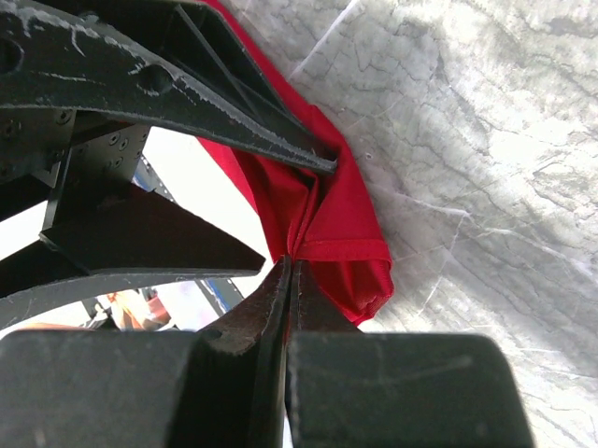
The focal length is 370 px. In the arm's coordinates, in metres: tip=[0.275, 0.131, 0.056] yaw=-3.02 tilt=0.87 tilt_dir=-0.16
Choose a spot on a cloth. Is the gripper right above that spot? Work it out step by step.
Cloth: pixel (319, 218)
Going straight down, the gripper lands at: (367, 222)
Error right in the image: about 0.000 m
Error up in the image: about 0.019 m
Image right, in the arm's axes = (cos(yaw), sin(yaw)) = (cos(-3.02), sin(-3.02)) = (-0.993, -0.121)
Image up, in the arm's axes = (-sin(yaw), cos(yaw)) = (0.121, -0.993)
Move = error right * image right + error up * image up = 0.000 * (-0.993, -0.121) + 0.019 * (0.121, -0.993) = (0.002, -0.019) m
Target = tip + move = (0.275, 0.131) + (0.002, -0.019) = (0.277, 0.112) m
Distance to move = sqrt(0.002^2 + (-0.019)^2) = 0.019 m
Lined up (within 0.02 m)? 0.019 < 0.02, so yes
